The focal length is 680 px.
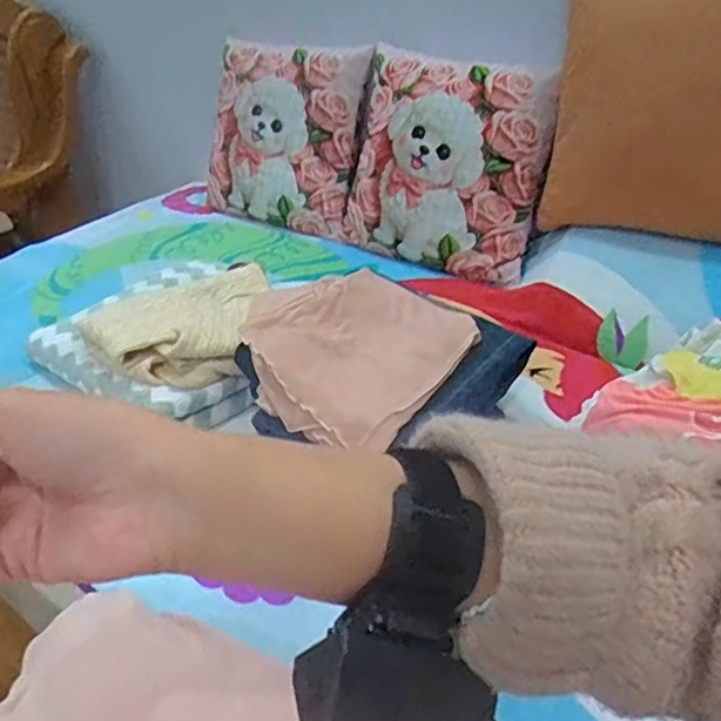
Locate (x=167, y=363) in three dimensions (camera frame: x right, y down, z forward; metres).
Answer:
(-0.238, 0.004, 0.833)

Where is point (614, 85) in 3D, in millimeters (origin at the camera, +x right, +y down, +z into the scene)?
(378, -409, 1004)

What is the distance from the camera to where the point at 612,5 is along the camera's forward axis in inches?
33.82

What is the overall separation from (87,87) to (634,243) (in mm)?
1360

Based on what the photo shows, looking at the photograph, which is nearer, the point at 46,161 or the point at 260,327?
the point at 260,327

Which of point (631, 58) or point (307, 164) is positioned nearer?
point (631, 58)

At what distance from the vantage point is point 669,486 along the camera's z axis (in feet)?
0.824

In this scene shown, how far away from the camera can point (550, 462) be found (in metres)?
0.246

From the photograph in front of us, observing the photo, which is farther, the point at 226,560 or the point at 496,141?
the point at 496,141

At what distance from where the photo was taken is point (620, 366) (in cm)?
92.9

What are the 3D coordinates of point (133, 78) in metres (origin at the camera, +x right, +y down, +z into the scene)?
(-0.586, -0.728, 1.741)

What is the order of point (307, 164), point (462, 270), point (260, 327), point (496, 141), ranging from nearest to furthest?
point (260, 327) < point (496, 141) < point (462, 270) < point (307, 164)

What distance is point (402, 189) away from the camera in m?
1.114

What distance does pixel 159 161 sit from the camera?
181.9 centimetres

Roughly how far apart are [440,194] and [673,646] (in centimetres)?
91.3

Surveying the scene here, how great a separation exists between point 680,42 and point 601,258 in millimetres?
280

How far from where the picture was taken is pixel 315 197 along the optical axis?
1.268 metres

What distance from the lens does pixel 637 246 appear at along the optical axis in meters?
0.929

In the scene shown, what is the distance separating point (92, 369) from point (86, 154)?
1.054m

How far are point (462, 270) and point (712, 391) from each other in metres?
0.464

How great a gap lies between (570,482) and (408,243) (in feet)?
3.076

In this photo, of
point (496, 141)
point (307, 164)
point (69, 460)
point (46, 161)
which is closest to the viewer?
point (69, 460)

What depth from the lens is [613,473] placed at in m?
0.256
